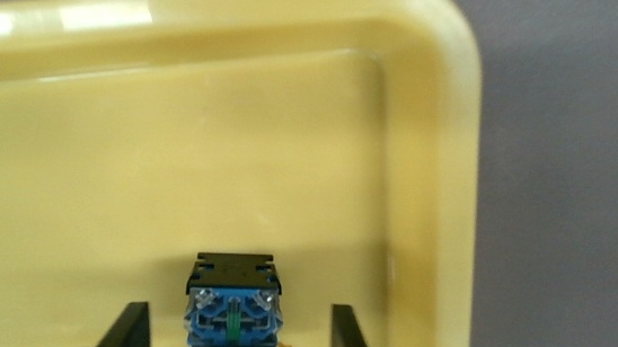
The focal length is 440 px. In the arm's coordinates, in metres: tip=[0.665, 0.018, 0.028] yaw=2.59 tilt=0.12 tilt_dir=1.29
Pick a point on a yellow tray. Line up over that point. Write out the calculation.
Yellow tray: at (105, 138)
Going straight down, the gripper lands at: (243, 321)
Gap right in the image: about -0.054 m
Gap up in the image: about 0.067 m
Image right, in the arm's axes = (cos(yaw), sin(yaw)) = (cos(2.59), sin(2.59)) = (-0.852, 0.524)
Image up, in the arm's axes = (-sin(yaw), cos(yaw)) = (-0.524, -0.852)
Move = gap right * image right + gap up * image up = -0.054 * (-0.852, 0.524) + 0.067 * (-0.524, -0.852) = (0.011, -0.085) m
New position = tip + move = (0.665, 0.018) + (0.011, -0.085) = (0.676, -0.067) m
Distance to move = sqrt(0.011^2 + (-0.085)^2) = 0.086 m
Lined up already (within 0.02 m)? 0.086 >= 0.02, so no
